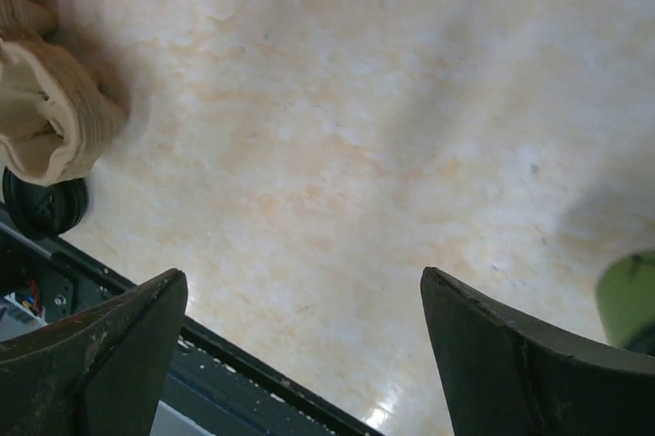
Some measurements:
Depth-wise, along the approach, the black lid at (47, 208) lies in front of the fingers by 20.4 cm.
The lateral offset of the black lid at (47, 208) from the gripper fingertips is 28.6 cm left.
